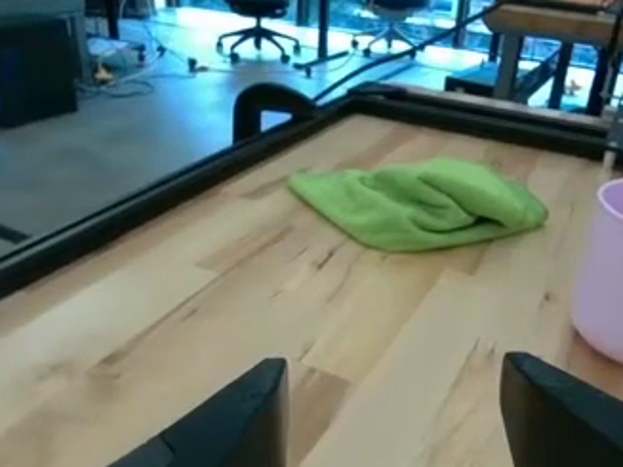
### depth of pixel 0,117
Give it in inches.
127.6 inches

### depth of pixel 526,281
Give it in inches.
17.1 inches

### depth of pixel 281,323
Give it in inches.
14.9 inches

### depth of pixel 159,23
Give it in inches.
216.4 inches

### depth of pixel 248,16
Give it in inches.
192.5 inches

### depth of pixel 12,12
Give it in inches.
130.8 inches

